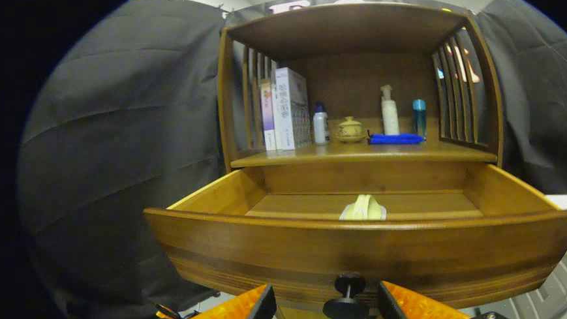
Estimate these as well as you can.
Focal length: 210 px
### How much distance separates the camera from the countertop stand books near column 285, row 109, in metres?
In camera coordinates, the countertop stand books near column 285, row 109 has a depth of 0.515 metres.

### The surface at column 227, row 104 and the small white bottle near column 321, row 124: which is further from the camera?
For the surface at column 227, row 104 versus the small white bottle near column 321, row 124, the deeper object is the small white bottle near column 321, row 124.

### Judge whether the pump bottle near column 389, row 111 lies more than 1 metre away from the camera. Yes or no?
No

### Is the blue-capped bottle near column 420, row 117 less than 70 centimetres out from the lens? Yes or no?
Yes

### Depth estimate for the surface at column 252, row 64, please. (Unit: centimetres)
The surface at column 252, row 64 appears at a camera distance of 52.5 centimetres.

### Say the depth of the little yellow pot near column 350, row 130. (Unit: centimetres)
Along the camera's viewing axis, the little yellow pot near column 350, row 130 is 55.6 centimetres out.

